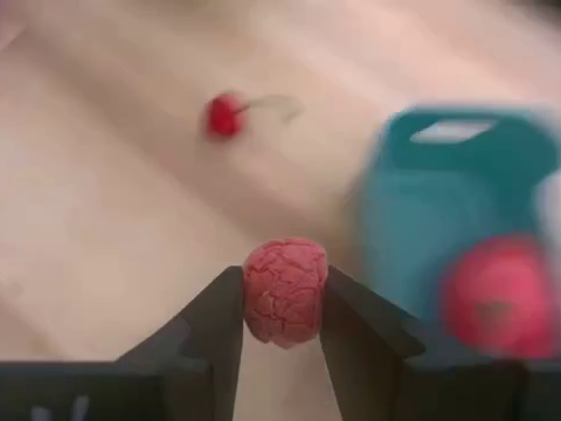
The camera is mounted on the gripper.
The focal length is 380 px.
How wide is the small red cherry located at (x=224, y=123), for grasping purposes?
About 0.8 in, judging by the image.

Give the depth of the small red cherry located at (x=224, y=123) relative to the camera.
About 9.4 in.

